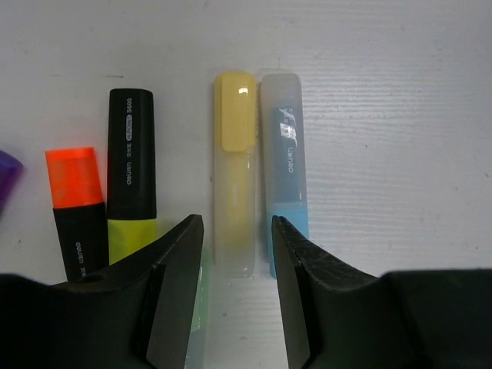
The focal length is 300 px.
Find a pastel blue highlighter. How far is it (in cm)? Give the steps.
Pixel: (280, 95)
Edge pixels: (265, 176), (305, 174)
Size in pixels = sqrt((305 - 265)**2 + (176 - 174)**2) = 40 px
Physical size ~ 2.3 cm
Depth = focal length * physical size / size in pixels = 300 * 2.3 / 40 = 17.2 cm
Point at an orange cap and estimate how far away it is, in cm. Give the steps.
Pixel: (72, 167)
Edge pixels: (69, 149), (78, 206)
Size in pixels = sqrt((78 - 69)**2 + (206 - 149)**2) = 58 px
Physical size ~ 3.1 cm
Depth = focal length * physical size / size in pixels = 300 * 3.1 / 58 = 16.0 cm
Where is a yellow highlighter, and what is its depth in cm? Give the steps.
Pixel: (236, 113)
Edge pixels: (235, 71), (235, 277)
Size in pixels = 277 - 71 = 206 px
Physical size ~ 12.0 cm
Depth = focal length * physical size / size in pixels = 300 * 12.0 / 206 = 17.5 cm
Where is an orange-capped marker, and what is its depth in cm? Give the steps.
Pixel: (79, 211)
Edge pixels: (54, 217), (104, 208)
Size in pixels = sqrt((104 - 54)**2 + (217 - 208)**2) = 51 px
Physical size ~ 2.7 cm
Depth = focal length * physical size / size in pixels = 300 * 2.7 / 51 = 15.9 cm
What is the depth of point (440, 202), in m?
0.188
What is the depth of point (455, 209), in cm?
18.9
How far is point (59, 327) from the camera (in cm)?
4.4
